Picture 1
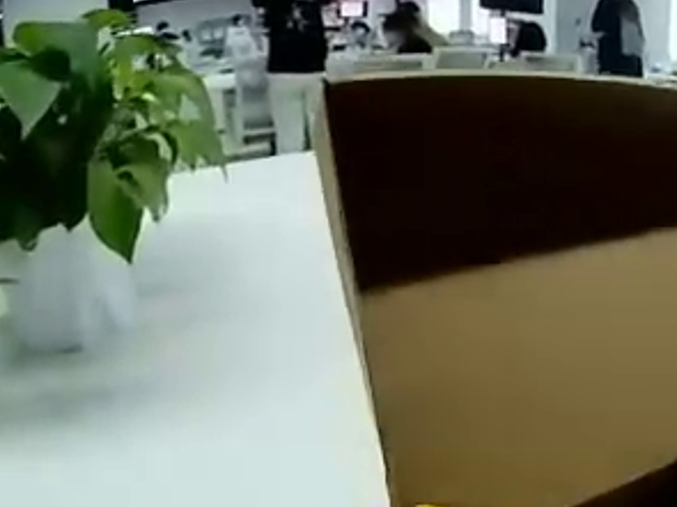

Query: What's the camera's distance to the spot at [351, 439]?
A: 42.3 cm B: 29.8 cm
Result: B
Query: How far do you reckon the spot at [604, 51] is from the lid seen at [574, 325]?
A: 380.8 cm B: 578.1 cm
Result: A
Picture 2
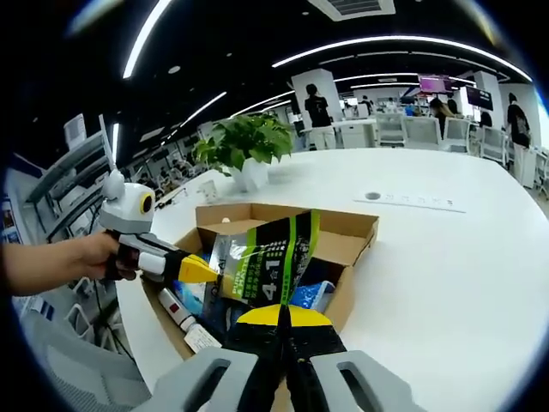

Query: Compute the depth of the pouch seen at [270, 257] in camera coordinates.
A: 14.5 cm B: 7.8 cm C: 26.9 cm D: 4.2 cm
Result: A
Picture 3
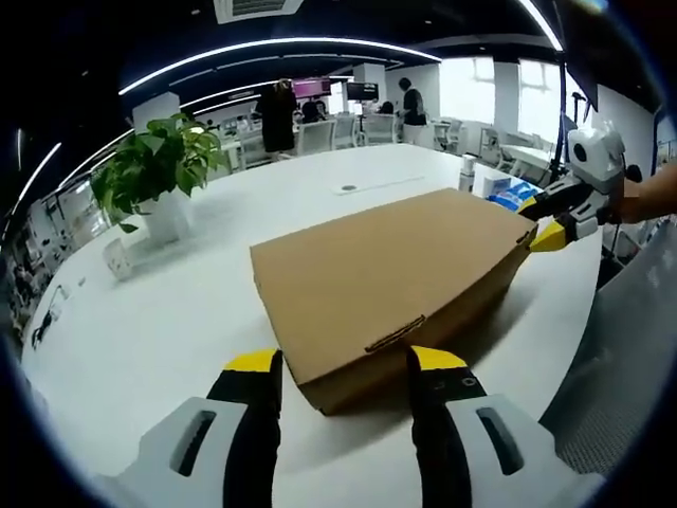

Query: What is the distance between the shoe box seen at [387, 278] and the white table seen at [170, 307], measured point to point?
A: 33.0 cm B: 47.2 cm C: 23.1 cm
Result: A
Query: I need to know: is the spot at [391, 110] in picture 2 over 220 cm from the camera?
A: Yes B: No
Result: A
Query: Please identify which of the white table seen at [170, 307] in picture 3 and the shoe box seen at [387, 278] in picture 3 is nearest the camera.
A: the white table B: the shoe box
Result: B
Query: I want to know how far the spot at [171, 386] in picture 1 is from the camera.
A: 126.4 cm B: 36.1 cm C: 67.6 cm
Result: B
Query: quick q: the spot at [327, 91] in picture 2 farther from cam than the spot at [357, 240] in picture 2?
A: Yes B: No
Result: A
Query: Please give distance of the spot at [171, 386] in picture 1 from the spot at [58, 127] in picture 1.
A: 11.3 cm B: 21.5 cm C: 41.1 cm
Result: B
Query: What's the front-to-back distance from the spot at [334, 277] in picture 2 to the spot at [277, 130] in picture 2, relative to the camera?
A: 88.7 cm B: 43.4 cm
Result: B
